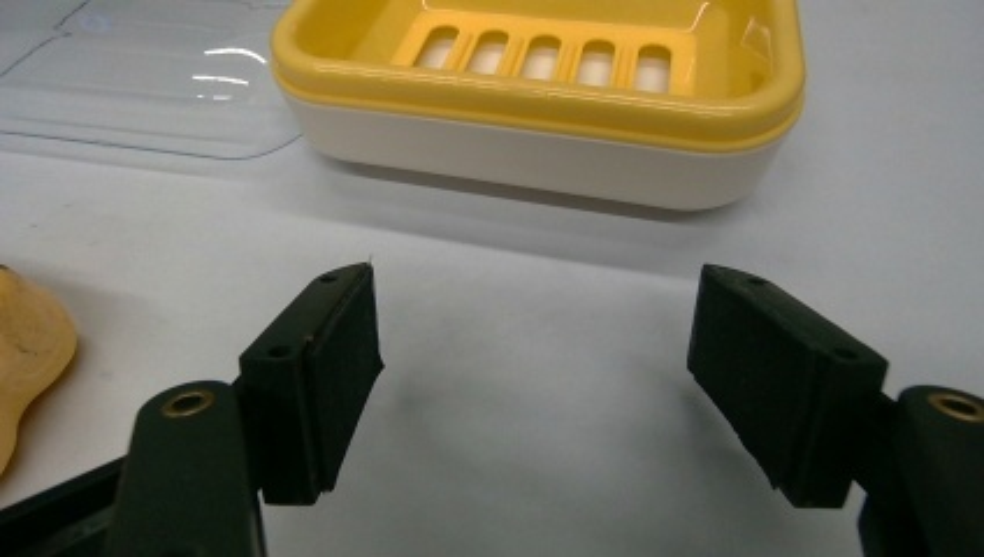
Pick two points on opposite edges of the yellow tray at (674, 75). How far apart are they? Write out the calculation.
Physical size ~ 12.1 cm
Edges: (277, 76), (804, 76)
Size in the image = 804 - 277 = 527 px
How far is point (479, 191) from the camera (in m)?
0.143
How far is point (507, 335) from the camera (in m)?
0.119
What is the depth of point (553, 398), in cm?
11.1
